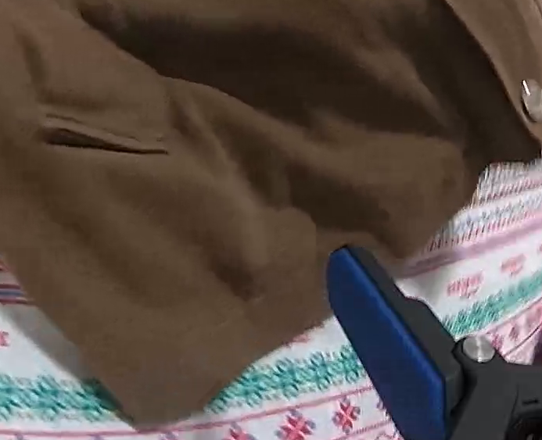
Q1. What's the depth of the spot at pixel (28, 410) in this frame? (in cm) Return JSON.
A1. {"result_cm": 14.7}

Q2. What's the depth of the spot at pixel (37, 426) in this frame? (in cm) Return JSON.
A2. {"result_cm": 14.7}

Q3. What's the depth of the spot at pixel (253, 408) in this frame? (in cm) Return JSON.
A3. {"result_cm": 19.2}

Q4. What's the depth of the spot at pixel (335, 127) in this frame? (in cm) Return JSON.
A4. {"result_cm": 19.7}

